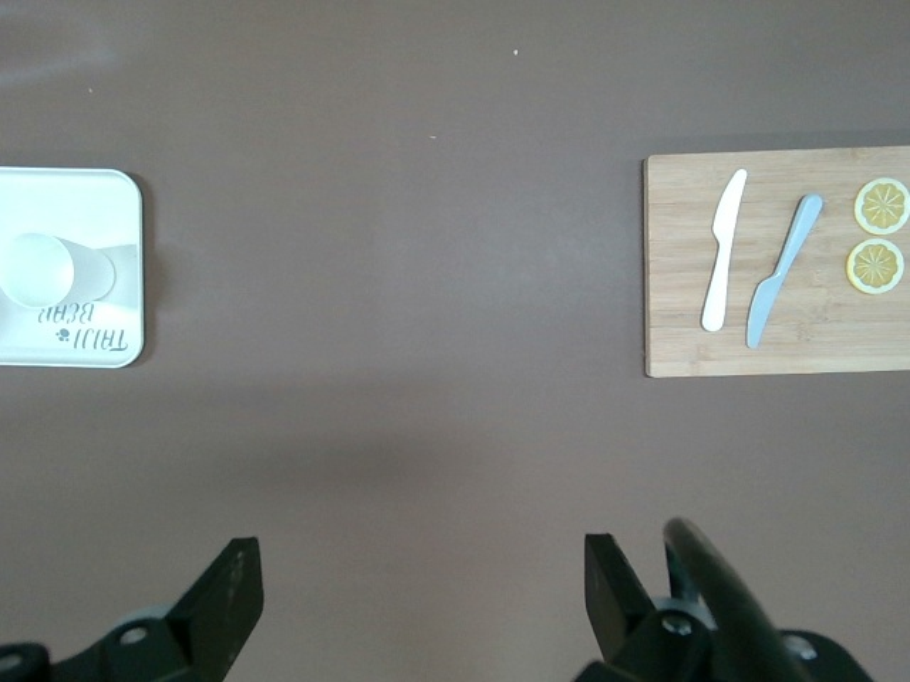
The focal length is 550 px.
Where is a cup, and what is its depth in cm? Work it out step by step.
Pixel: (49, 270)
Opposite edges: (57, 237), (57, 304)
Apparent size = 304 − 237 = 67 px
True size ≈ 6.6 cm
Depth = focal length × true size ÷ apparent size = 550 × 6.6 ÷ 67 = 54.2 cm
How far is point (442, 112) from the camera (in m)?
0.60
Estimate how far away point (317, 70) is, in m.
0.60
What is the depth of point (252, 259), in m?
0.61
